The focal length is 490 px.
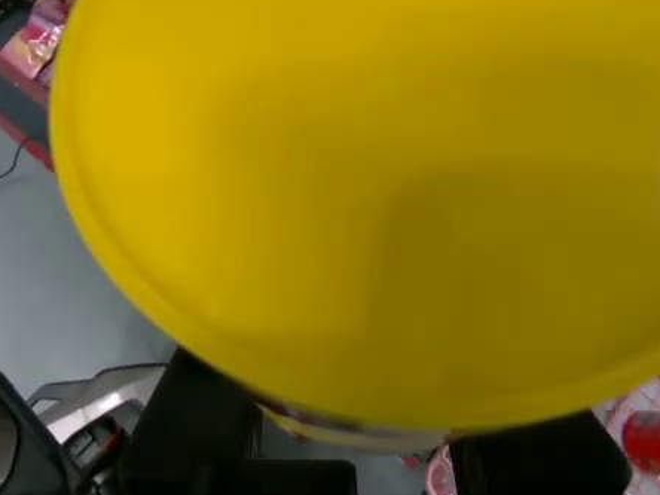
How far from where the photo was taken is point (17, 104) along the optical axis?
4.363 ft

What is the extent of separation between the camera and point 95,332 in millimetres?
1182

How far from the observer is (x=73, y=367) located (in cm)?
115.2

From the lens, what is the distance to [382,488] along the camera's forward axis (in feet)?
3.43

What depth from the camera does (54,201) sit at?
51.90 inches

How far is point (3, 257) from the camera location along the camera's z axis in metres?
1.26

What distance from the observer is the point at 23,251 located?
126.3 cm

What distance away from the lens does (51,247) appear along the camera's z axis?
1267 mm

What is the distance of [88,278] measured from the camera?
1.23m
